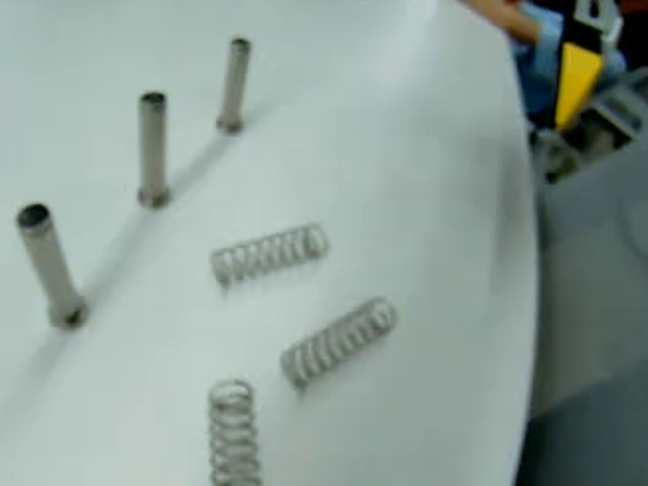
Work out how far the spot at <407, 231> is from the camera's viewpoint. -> 0.231 meters
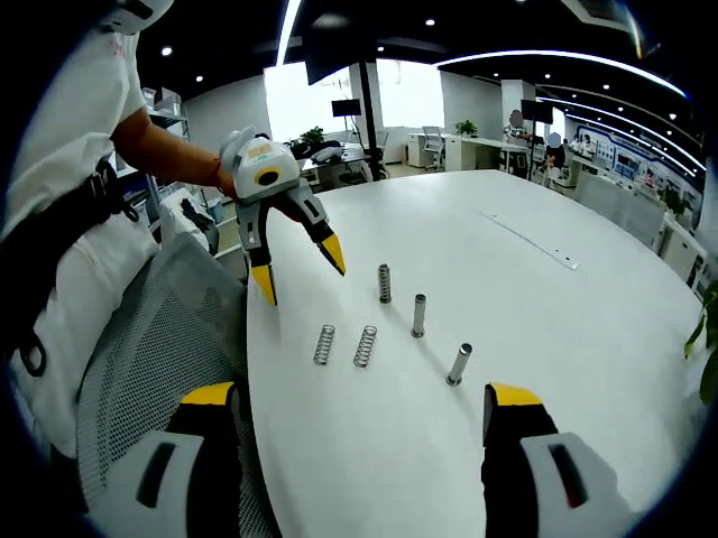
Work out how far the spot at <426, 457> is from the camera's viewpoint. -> 0.159 meters
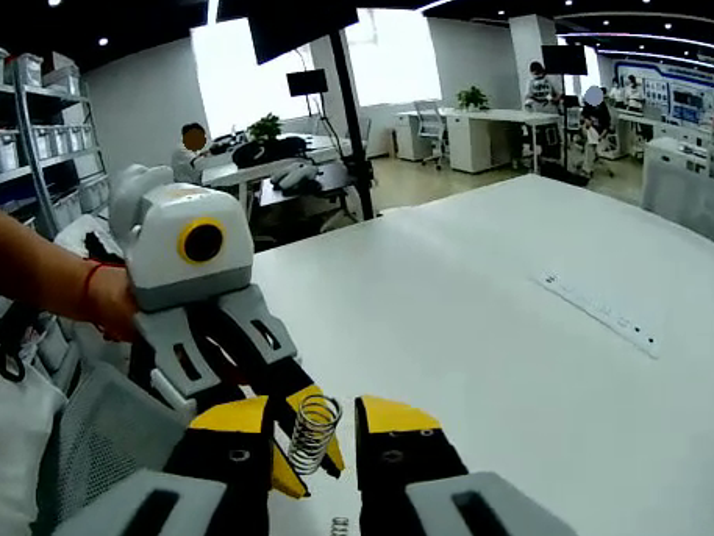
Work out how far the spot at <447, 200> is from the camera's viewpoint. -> 0.942 meters
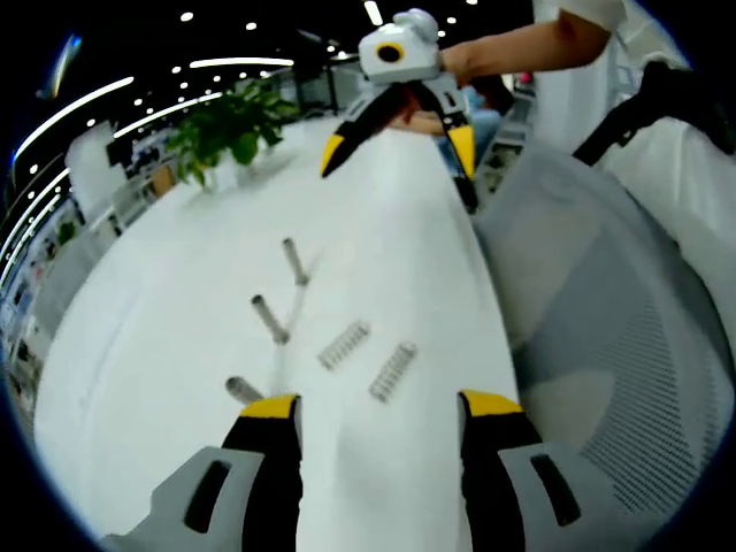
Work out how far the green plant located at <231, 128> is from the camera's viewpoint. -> 0.430 meters
